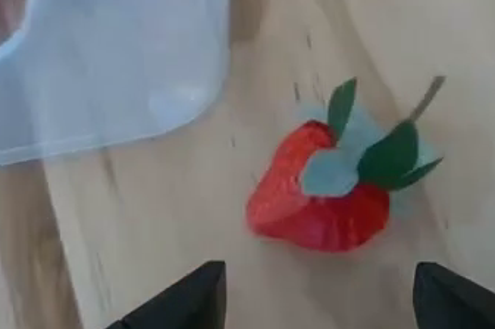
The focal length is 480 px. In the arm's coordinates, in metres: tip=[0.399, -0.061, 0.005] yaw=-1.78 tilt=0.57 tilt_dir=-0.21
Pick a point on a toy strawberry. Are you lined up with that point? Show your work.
Toy strawberry: at (320, 199)
Where the gripper would land: (328, 289)
Gap right in the picture ~ -0.003 m
Gap up in the picture ~ 0.017 m
Picture right, in the arm's axes = (cos(yaw), sin(yaw)) = (cos(-1.78), sin(-1.78)) = (-0.208, -0.978)
Picture up, in the arm's axes = (-sin(yaw), cos(yaw)) = (0.978, -0.208)
Move = gap right * picture right + gap up * picture up = -0.003 * (-0.208, -0.978) + 0.017 * (0.978, -0.208) = (0.017, -0.001) m
Target = tip + move = (0.399, -0.061) + (0.017, -0.001) = (0.416, -0.062) m
Distance to move = sqrt(0.017**2 + (-0.001)**2) = 0.017 m
Lined up (within 0.02 m)? 0.017 < 0.02, so yes
